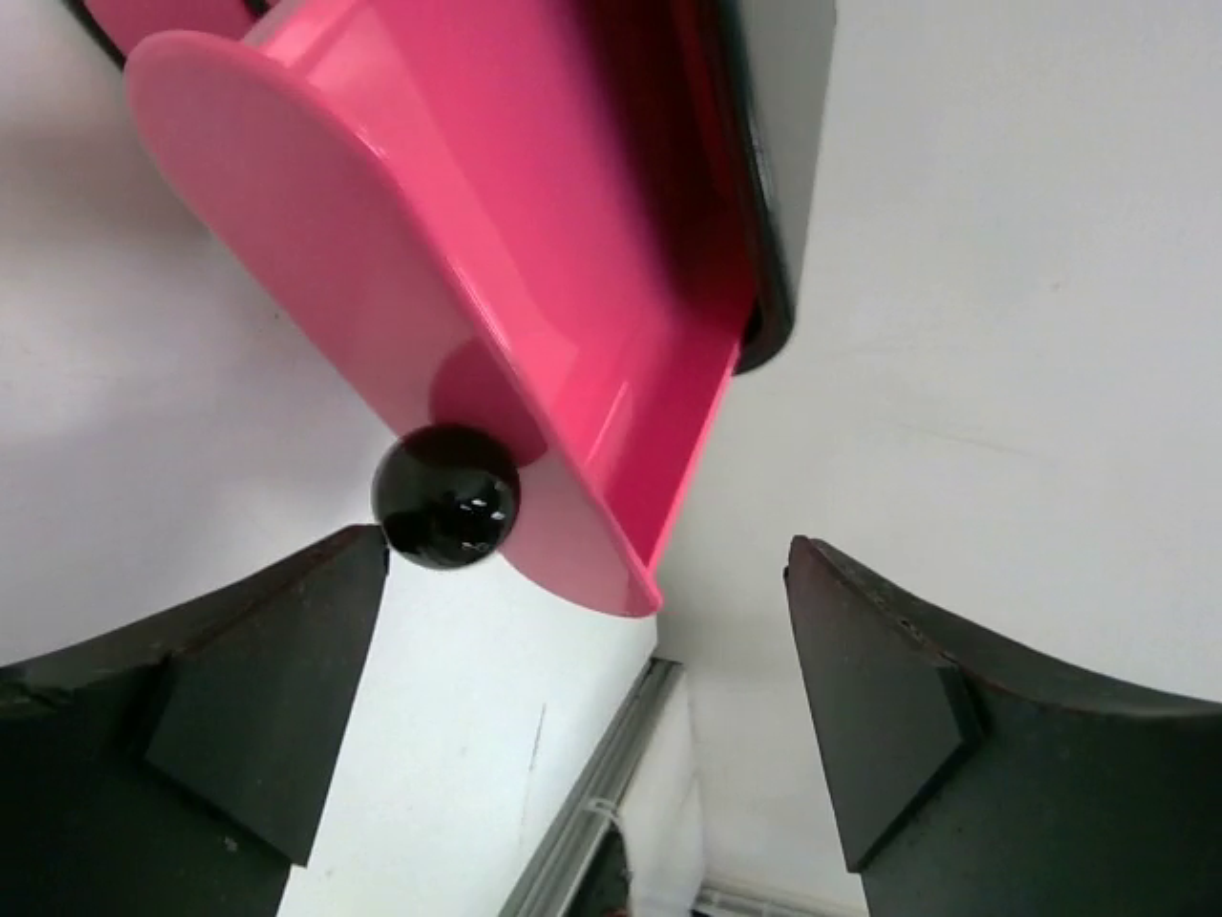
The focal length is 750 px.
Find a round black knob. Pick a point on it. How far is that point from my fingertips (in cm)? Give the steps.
Where the fingertips would meet: at (580, 549), depth ≈ 14.9 cm
Round black knob: at (447, 488), depth ≈ 14.7 cm
Ahead = object depth − fingertip depth = 14.7 − 14.9 = -0.2 cm
Right of the fingertips ≈ -2.6 cm
Down from the fingertips ≈ -1.2 cm
Straight-line distance = √(ahead² + right² + down²) = √((-0.2)² + (-2.6)² + (-1.2)²) = 2.9 cm
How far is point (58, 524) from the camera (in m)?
0.209
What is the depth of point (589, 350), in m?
0.238
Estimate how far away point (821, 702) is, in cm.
12.4
